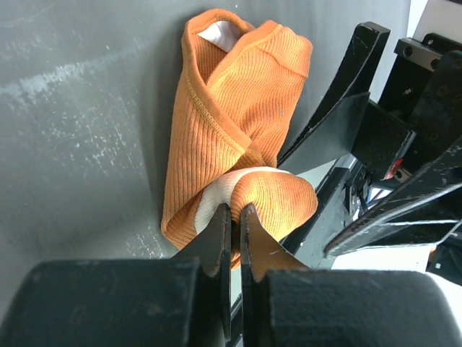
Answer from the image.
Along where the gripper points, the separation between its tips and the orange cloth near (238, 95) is 4.7 centimetres.
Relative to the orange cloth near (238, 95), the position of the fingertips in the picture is lower.
